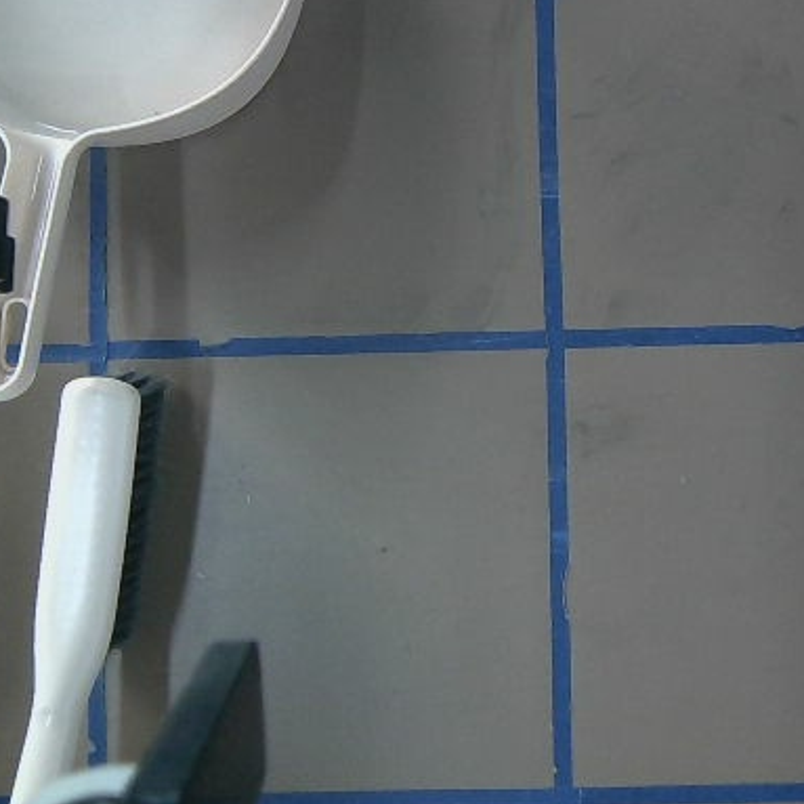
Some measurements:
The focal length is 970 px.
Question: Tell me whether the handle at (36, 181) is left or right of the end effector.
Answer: Left.

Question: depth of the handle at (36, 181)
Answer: 46.0 centimeters.

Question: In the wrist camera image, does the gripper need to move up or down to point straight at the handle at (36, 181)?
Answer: Up.

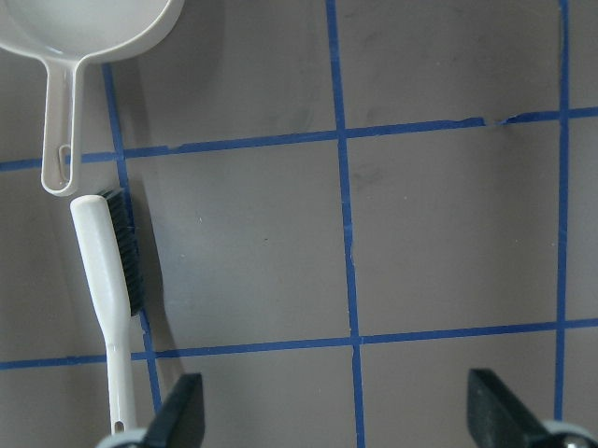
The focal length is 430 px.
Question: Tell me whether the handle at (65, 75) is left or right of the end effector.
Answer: Left.

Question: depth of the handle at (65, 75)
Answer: 40.9 centimeters.

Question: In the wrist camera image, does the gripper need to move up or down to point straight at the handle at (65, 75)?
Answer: Up.

